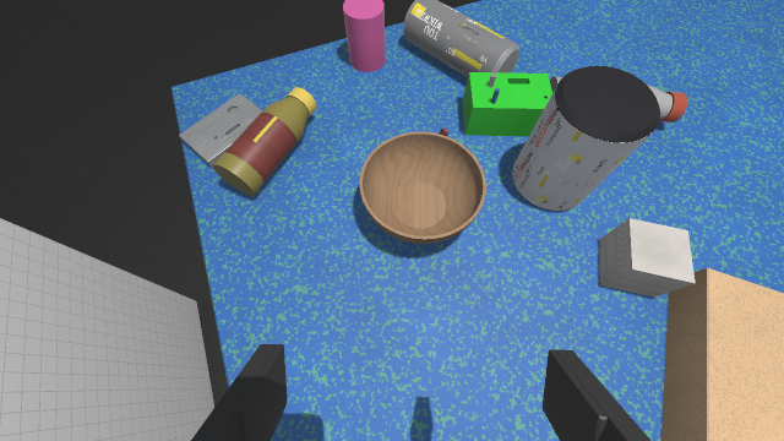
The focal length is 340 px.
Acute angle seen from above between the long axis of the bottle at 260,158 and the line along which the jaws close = 63°
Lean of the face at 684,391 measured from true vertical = 0°
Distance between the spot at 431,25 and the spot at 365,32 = 7.7cm
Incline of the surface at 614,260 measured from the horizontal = 90°
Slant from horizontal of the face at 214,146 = 1°
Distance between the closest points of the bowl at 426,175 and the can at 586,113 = 4.3cm
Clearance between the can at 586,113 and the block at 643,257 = 3.7cm
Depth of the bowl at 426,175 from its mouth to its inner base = 4.2cm
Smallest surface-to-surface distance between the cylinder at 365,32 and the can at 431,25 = 2.6cm
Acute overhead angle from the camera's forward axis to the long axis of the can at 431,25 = 46°
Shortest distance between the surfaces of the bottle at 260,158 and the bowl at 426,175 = 8.7cm
